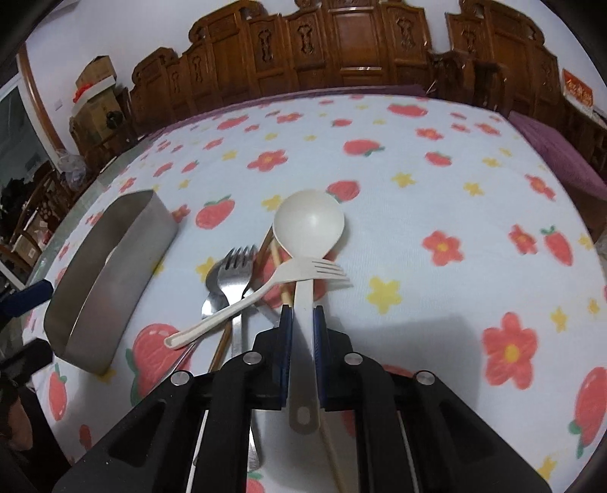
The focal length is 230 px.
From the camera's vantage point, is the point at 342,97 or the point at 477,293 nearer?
the point at 477,293

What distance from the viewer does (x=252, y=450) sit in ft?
0.332

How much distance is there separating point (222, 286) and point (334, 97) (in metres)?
0.498

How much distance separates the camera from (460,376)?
104mm

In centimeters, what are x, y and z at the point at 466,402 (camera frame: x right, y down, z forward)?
(9.8, 8.8, 9.3)

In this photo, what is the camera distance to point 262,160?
299 mm

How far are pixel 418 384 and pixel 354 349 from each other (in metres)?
0.072

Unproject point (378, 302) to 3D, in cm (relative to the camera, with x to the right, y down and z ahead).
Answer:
(5.1, 3.1, 14.9)

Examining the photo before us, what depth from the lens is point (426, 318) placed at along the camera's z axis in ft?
0.437

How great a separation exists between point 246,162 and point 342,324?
260 millimetres

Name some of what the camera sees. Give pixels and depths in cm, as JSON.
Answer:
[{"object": "large white spoon", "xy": [309, 222], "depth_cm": 18.7}, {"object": "metal fork", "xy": [235, 261], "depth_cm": 17.6}, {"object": "white cloth", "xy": [436, 182], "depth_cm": 20.9}, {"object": "white plastic fork", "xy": [292, 271], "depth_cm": 15.0}]

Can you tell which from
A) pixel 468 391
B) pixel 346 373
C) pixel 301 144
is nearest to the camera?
pixel 346 373

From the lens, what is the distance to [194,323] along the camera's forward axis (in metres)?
0.166

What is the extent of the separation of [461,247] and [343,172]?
0.485 feet

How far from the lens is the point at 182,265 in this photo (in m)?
0.208

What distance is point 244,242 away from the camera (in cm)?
20.8

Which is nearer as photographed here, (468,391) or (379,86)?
(468,391)

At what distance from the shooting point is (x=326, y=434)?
4.06 inches
